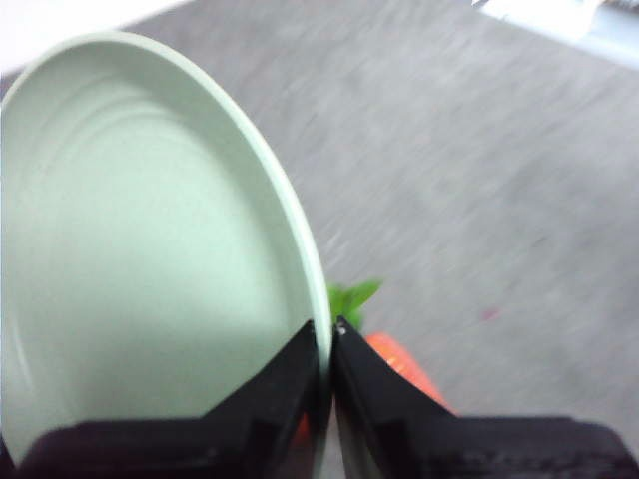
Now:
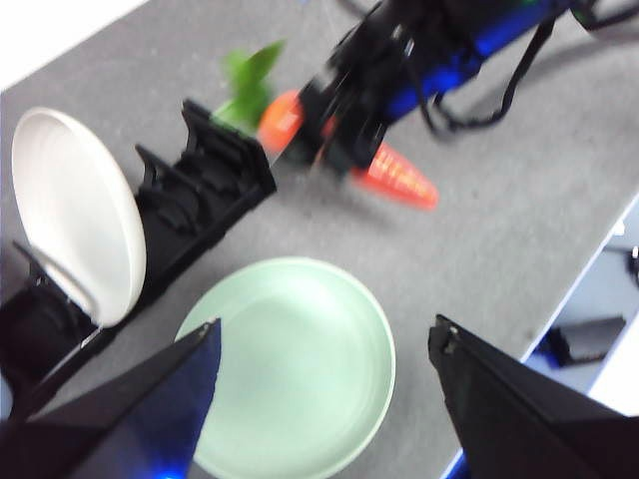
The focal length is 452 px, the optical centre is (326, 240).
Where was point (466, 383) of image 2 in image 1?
on the gripper
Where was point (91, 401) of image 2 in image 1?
on the gripper
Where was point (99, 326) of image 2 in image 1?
out of view
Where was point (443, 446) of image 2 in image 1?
out of view
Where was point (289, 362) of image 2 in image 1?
out of view
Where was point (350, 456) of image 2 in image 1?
out of view
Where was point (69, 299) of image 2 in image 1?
out of view
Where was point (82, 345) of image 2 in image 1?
out of view
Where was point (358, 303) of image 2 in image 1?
out of view
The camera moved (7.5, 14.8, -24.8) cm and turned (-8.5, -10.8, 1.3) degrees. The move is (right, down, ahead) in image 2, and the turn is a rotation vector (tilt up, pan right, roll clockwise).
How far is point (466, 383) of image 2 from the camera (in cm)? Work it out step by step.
In image 1: it moves with the camera, so can't triangulate
Depth ~ 10.7 cm
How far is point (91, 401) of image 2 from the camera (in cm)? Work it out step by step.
In image 1: it moves with the camera, so can't triangulate
Depth ~ 8.5 cm
